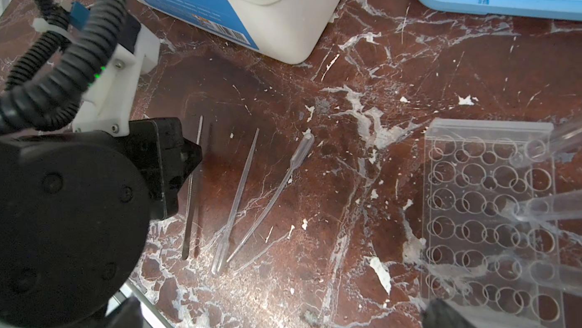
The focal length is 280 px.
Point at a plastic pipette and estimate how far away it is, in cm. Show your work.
Position in the image: (307, 141)
Edge pixels: (243, 245), (312, 134)
Size in pixels = √((312 - 243)² + (245 - 134)²) = 131 px
Actual size ≈ 12.1 cm
Depth = focal length × actual size / size in pixels = 280 × 12.1 / 131 = 25.9 cm
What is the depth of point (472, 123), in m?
0.239
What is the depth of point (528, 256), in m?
0.209
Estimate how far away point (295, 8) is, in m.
0.229
